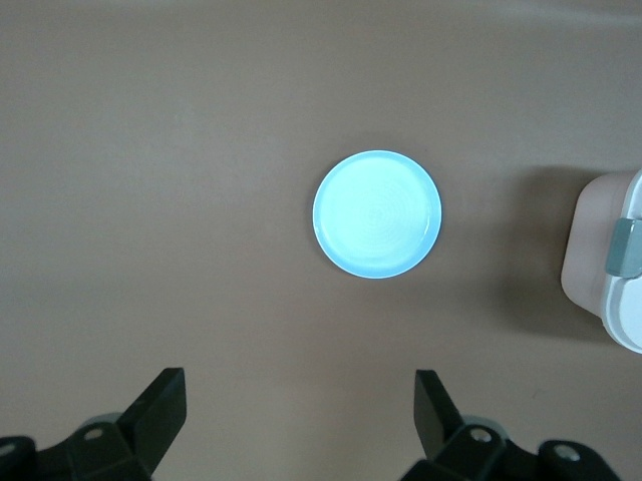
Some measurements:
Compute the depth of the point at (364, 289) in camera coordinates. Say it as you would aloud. twenty-three inches
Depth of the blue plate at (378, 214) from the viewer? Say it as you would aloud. twenty-three inches
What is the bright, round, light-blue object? A small plate or round lid
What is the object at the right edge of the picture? A pale container with a clip-on lid
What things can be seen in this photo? A round light-blue plate or lid and part of a pale container with a clip are on a plain grey-beige surface, with black gripper fingers at the bottom.
